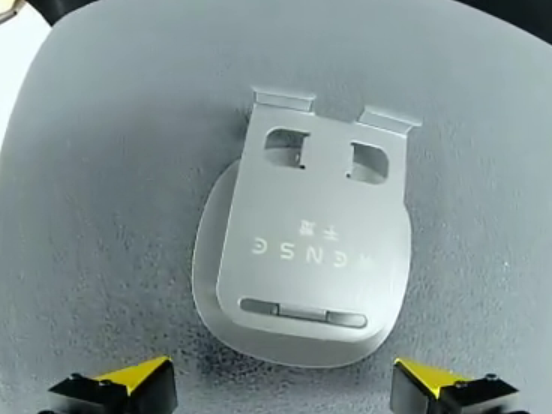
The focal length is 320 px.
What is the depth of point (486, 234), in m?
0.12
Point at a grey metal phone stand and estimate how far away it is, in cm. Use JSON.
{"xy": [305, 251], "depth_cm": 10.2}
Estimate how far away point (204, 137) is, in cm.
12.3
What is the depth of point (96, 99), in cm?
12.2
